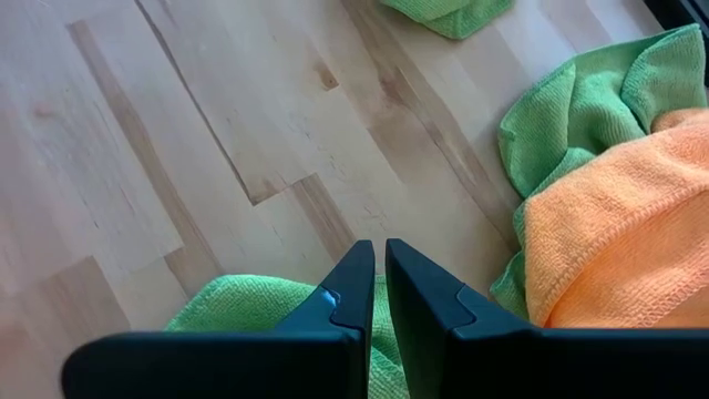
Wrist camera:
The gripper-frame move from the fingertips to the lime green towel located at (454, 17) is 0.060 metres to the right, 0.086 metres up and 0.182 metres forward.
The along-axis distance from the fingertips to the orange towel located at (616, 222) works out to 0.068 metres.
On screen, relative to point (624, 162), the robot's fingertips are lower.
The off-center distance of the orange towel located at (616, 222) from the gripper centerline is 0.122 metres to the right.
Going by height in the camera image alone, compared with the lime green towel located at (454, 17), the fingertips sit lower.
